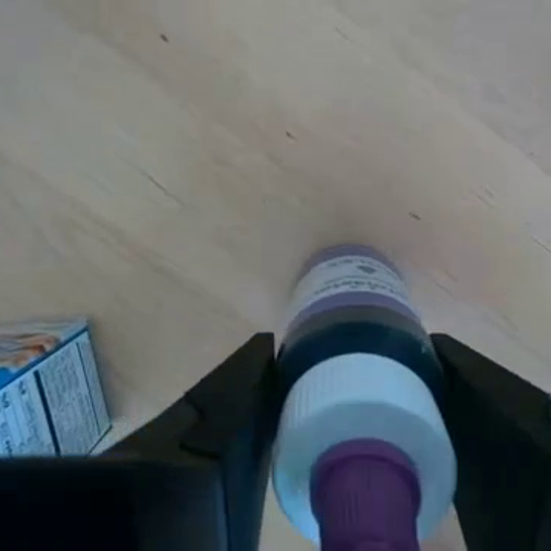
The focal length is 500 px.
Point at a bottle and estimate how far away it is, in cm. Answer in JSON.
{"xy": [363, 452], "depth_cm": 7.0}
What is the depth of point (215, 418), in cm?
6.8
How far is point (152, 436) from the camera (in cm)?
6.3
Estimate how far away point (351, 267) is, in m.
0.127
